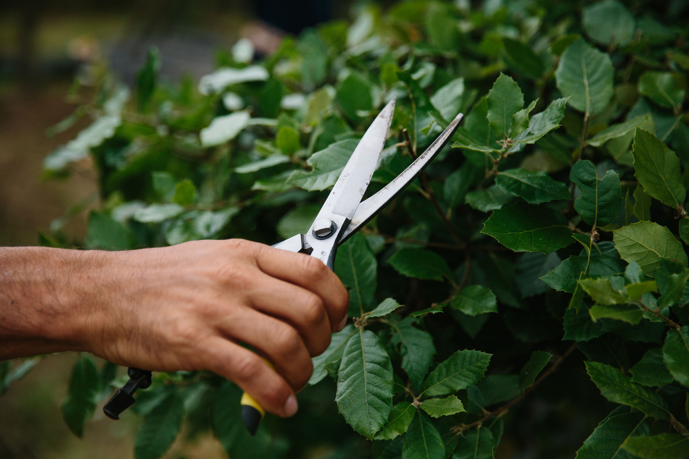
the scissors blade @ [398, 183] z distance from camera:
29.8cm
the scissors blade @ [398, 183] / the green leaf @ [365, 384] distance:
12.3cm
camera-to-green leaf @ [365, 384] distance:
28.6cm
